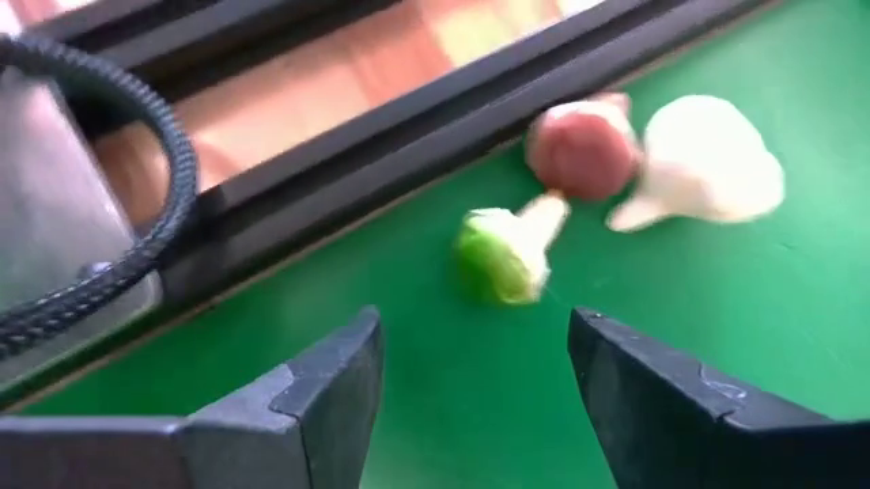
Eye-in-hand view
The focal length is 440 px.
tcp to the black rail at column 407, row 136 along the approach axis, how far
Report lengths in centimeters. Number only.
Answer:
2.8
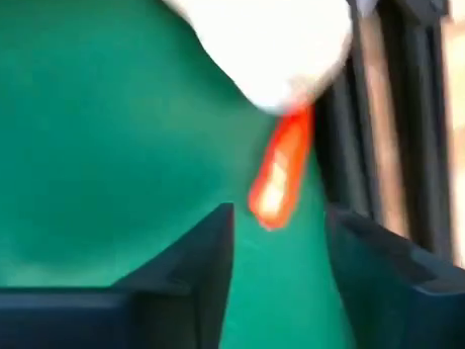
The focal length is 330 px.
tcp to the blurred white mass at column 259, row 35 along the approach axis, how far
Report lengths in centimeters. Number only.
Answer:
3.0
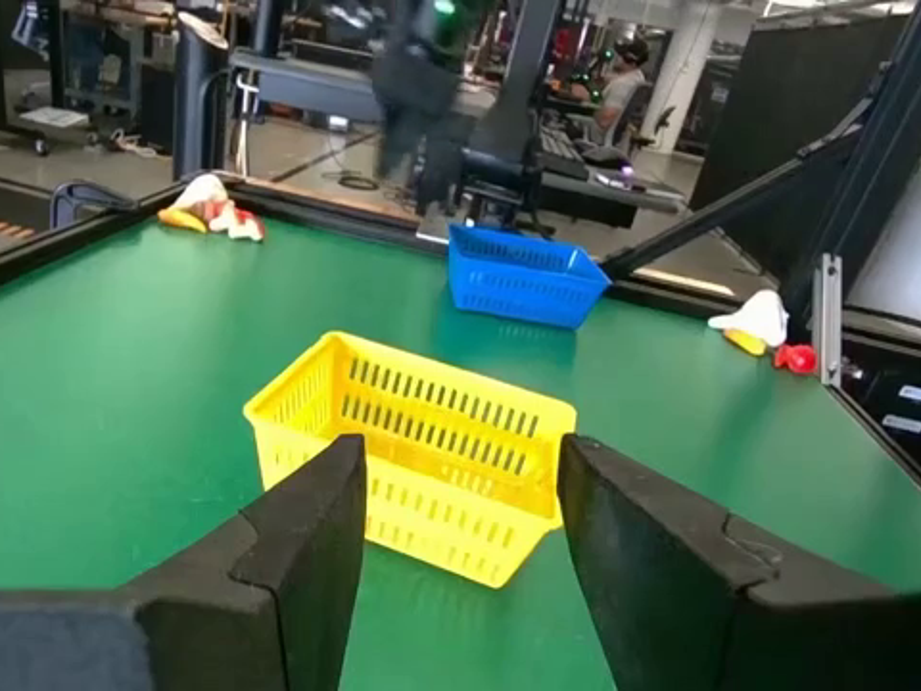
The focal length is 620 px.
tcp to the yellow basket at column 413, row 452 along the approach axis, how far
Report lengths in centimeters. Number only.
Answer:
24.2
